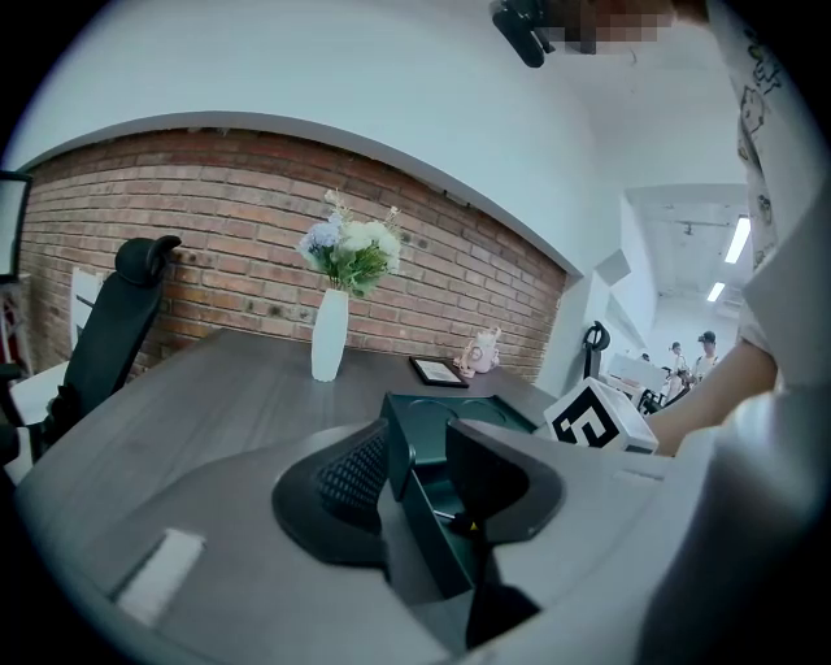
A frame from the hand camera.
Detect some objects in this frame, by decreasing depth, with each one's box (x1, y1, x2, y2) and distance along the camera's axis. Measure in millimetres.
black office chair: [583, 321, 610, 378], 985 mm
pink plush toy: [453, 327, 501, 378], 762 mm
white vase: [312, 288, 348, 382], 408 mm
flower bouquet: [297, 191, 401, 381], 364 mm
dark green box: [380, 394, 536, 597], 190 mm

